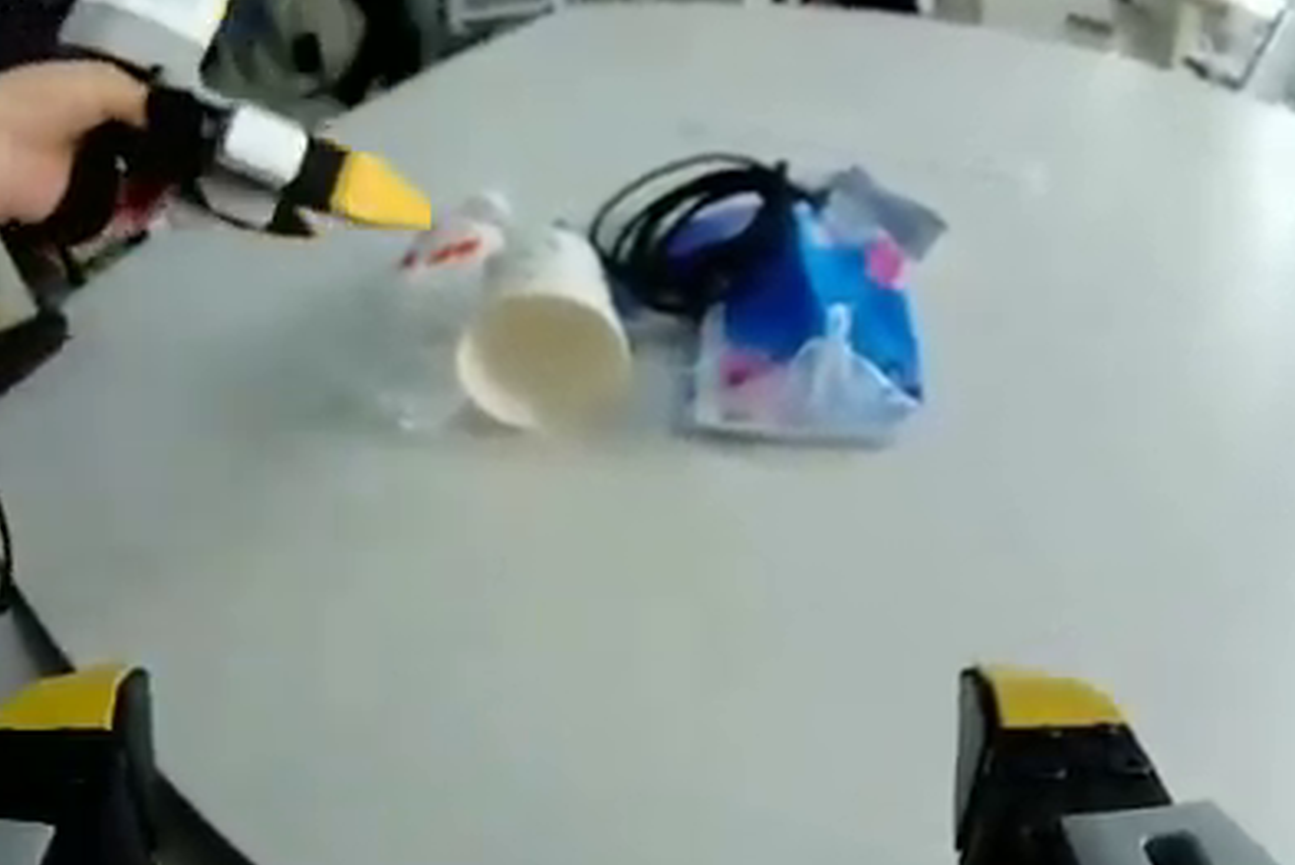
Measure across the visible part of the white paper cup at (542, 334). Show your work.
True size ≈ 6.9 cm
Edge pixels: (457, 364), (612, 310)
Apparent size = sqrt((612 - 457)^2 + (364 - 310)^2) = 164 px
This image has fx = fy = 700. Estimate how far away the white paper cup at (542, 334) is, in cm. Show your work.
Distance from the camera = focal length * true size / apparent size = 700 * 6.9 / 164 = 29.5 cm
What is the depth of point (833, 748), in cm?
17.7
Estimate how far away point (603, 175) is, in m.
0.51
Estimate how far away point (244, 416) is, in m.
0.35
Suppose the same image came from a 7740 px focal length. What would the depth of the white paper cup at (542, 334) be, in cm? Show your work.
Distance from the camera = focal length * true size / apparent size = 7740 * 6.9 / 164 = 325.6 cm
